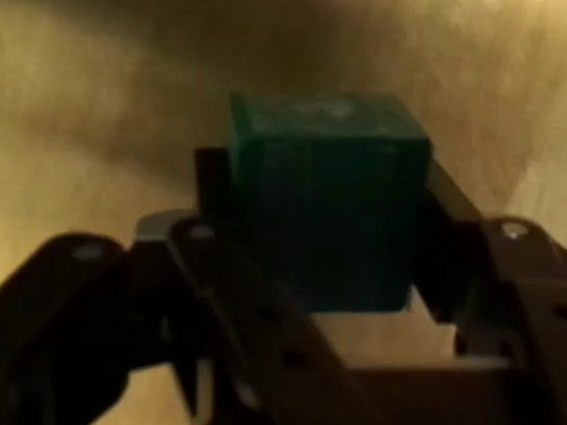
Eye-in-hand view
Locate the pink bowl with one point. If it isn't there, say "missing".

missing

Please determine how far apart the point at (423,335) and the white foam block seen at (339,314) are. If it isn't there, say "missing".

missing

